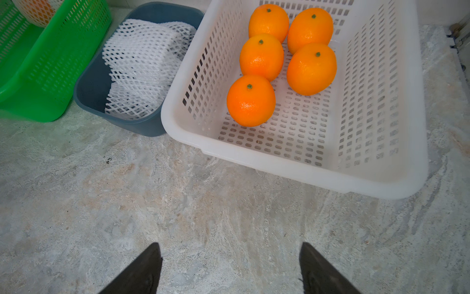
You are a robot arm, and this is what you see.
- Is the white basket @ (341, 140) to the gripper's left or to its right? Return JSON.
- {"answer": "right"}
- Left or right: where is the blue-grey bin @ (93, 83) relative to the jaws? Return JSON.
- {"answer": "left"}
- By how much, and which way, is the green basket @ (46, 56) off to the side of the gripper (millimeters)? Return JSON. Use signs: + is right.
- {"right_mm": -309}
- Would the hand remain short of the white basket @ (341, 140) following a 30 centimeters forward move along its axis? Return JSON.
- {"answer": false}
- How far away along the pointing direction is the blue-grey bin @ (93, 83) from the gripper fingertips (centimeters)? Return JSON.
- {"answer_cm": 24.7}
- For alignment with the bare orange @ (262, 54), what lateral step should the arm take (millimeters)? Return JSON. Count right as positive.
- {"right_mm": 53}
